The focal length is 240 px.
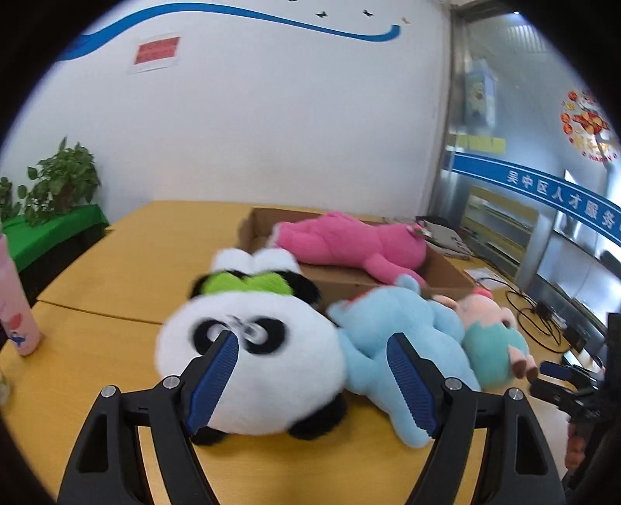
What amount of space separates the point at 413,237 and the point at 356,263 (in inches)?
5.68

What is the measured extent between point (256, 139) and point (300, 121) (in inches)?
7.63

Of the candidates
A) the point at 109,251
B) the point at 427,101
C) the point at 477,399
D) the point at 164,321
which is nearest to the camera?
the point at 477,399

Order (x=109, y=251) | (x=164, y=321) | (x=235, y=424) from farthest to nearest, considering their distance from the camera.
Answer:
1. (x=109, y=251)
2. (x=164, y=321)
3. (x=235, y=424)

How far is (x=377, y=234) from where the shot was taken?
502mm

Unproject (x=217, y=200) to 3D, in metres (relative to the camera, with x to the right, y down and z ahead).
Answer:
(-0.406, -0.291, 0.949)

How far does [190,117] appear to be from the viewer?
0.751 m

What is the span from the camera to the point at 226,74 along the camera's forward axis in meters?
0.694

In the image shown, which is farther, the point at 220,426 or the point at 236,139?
the point at 236,139

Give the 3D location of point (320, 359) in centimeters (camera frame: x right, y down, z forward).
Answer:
(0.7, 6.7, 16.7)

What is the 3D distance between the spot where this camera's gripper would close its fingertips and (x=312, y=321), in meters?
0.057

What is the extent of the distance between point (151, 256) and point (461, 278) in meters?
0.670

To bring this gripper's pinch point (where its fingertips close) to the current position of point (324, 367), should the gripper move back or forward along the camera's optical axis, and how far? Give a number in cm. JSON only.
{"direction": "forward", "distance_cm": 3.6}

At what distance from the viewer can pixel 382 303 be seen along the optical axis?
0.261m

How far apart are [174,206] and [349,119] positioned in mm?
816

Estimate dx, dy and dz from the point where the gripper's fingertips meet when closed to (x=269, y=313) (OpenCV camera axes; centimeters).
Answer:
(-3.2, 0.0, 4.9)

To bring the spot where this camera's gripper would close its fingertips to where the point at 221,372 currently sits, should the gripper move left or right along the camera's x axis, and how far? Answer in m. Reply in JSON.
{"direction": "left", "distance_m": 0.038}

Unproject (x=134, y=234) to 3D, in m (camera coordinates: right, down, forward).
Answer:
(-0.507, -0.096, 0.541)

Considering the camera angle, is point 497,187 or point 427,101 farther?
point 427,101

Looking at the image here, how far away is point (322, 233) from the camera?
1.595ft

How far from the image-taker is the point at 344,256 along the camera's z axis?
1.569ft

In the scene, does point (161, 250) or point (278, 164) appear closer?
point (161, 250)

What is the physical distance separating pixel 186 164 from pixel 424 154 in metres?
1.104

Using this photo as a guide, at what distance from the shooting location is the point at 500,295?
54.9cm

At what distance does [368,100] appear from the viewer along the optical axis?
2.763 feet

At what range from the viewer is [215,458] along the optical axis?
0.156m

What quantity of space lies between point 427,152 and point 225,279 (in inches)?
46.43
